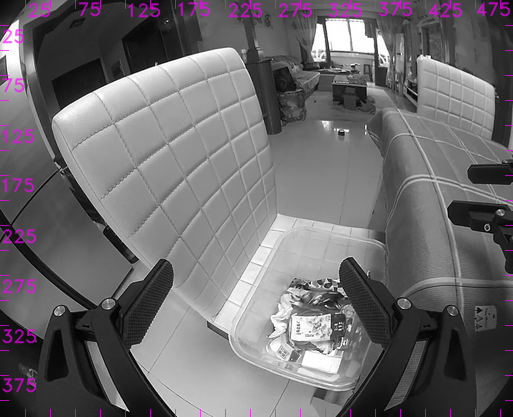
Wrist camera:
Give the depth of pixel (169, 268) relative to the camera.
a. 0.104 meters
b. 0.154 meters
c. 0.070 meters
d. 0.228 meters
a
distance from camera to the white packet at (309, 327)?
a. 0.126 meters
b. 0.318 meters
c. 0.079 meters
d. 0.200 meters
b
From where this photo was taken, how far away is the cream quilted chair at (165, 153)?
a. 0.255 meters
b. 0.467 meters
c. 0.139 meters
a
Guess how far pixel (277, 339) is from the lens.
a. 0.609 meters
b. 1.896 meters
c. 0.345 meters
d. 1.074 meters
c
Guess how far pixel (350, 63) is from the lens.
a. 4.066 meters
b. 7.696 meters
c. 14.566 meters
a
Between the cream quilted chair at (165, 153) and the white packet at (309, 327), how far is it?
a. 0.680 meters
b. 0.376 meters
b
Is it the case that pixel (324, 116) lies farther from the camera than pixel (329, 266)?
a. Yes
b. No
a
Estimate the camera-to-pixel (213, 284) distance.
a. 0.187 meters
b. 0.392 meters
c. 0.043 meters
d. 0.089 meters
b
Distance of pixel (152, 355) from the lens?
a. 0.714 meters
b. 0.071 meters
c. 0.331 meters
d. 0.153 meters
a
